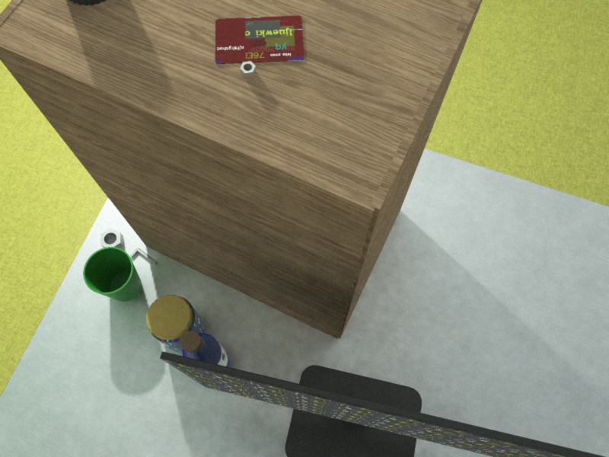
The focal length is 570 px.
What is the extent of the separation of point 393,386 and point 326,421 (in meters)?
0.135

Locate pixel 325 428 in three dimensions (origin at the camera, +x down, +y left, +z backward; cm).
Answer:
(34.9, -3.7, -99.8)

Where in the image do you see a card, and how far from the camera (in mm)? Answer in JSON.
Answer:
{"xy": [259, 39], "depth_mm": 561}

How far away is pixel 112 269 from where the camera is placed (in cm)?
108.2

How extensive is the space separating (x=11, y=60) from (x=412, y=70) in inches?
15.89

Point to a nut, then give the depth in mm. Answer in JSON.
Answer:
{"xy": [111, 234], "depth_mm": 1129}

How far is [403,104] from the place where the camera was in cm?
53.4

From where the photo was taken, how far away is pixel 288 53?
555mm

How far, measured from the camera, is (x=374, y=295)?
3.591 feet

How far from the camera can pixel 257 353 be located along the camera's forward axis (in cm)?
105.5

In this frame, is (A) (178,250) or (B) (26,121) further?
(B) (26,121)

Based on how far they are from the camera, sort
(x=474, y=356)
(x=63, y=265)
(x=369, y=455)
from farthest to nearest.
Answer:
1. (x=63, y=265)
2. (x=474, y=356)
3. (x=369, y=455)

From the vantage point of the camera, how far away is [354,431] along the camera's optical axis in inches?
39.21

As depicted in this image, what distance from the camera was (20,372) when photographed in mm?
1044

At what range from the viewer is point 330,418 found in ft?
3.293

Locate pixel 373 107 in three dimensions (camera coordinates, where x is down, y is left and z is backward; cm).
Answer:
(-11.3, -6.4, -53.3)

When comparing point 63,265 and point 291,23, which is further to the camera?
point 63,265

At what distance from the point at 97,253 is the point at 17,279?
2.977 ft

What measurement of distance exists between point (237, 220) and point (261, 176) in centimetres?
16.8
